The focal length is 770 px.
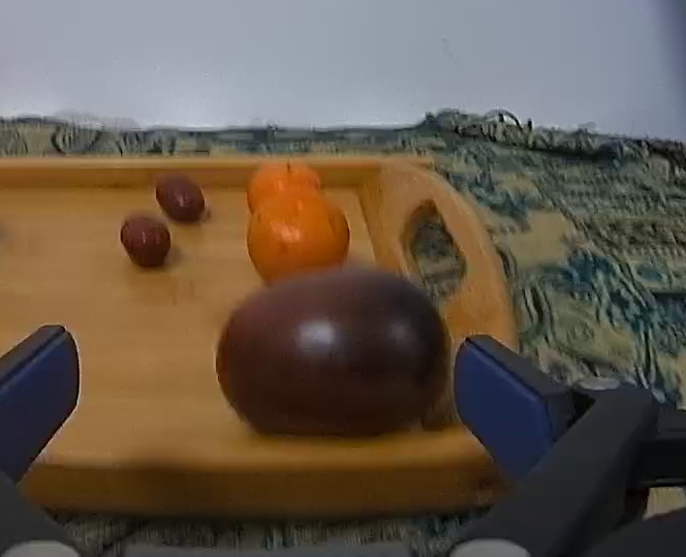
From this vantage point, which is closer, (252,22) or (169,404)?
(169,404)

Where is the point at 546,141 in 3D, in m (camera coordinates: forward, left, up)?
(0.570, -0.156, 0.101)

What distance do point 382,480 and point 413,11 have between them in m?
0.564

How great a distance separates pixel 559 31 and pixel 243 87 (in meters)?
0.309

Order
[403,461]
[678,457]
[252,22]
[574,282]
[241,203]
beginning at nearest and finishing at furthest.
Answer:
1. [678,457]
2. [403,461]
3. [574,282]
4. [241,203]
5. [252,22]

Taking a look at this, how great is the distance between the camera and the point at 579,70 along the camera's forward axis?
2.336ft

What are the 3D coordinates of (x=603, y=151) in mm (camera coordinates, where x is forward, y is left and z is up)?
(550, -197, 90)

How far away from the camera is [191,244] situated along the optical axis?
0.354 m

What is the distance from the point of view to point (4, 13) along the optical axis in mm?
649

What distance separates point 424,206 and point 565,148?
0.841 feet

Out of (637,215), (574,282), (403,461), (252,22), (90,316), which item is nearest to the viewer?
(403,461)

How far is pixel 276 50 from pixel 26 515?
66.0 centimetres

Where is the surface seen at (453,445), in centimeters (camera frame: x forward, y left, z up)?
(20.2, -3.0, -4.5)

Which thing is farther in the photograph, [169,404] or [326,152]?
[326,152]

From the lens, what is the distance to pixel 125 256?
340mm

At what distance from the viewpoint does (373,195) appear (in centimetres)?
40.0

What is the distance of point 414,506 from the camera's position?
8.20 inches

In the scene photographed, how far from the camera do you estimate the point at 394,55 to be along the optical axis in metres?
0.693

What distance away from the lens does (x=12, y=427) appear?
101mm

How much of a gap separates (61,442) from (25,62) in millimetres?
582

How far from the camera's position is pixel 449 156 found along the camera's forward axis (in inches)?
21.27

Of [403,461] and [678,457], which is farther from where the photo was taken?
[403,461]

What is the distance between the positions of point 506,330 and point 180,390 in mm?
108
